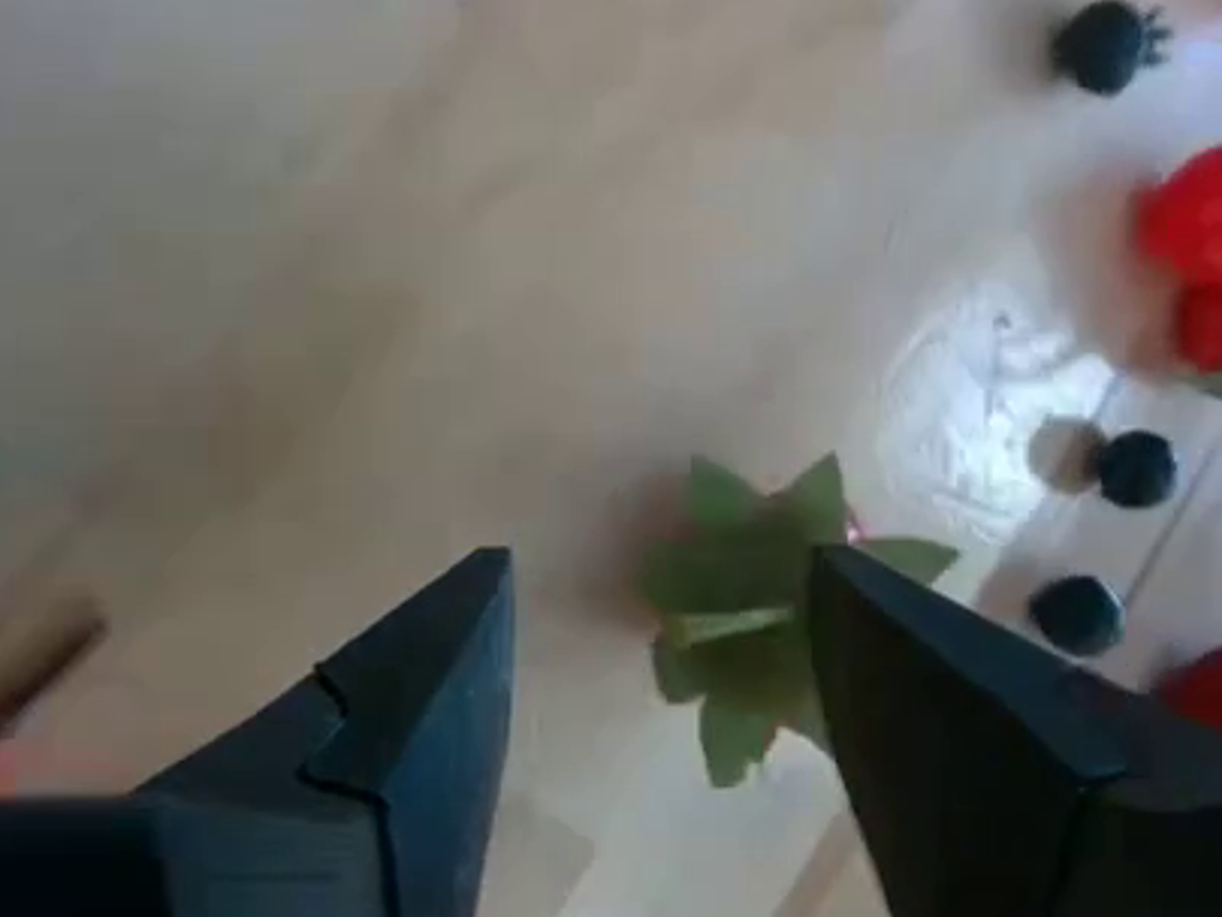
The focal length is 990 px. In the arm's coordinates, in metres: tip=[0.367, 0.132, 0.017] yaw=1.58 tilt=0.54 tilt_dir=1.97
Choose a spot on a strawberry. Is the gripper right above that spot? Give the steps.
Strawberry: pixel (752, 610)
Going straight down, the gripper lands at: (571, 549)
Gap right in the picture ≈ 0.015 m
Gap up in the picture ≈ -0.005 m
Picture right, in the arm's axes = (cos(yaw), sin(yaw)) = (cos(1.58), sin(1.58)) = (-0.009, 1.000)
Picture up, in the arm's axes = (-sin(yaw), cos(yaw)) = (-1.000, -0.009)
Move = gap right * picture right + gap up * picture up = 0.015 * (-0.009, 1.000) + (-0.005) * (-1.000, -0.009) = (0.005, 0.015) m
New position = tip + move = (0.367, 0.132) + (0.005, 0.015) = (0.372, 0.147) m
Length of the move = sqrt(0.005^2 + 0.015^2) = 0.016 m
Lined up (within 0.02 m)? 0.016 < 0.02, so yes
